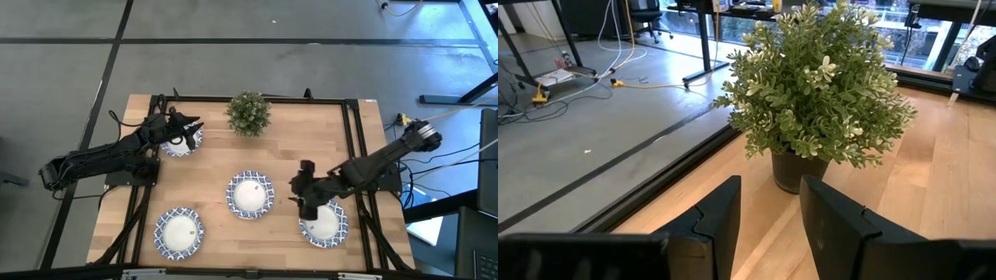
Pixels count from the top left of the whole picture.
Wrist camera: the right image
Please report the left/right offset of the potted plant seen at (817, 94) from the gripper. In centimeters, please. 5.0 centimetres to the right
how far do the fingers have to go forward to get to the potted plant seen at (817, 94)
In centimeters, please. 12.8 centimetres
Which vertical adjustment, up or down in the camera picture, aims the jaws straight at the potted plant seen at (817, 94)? Up
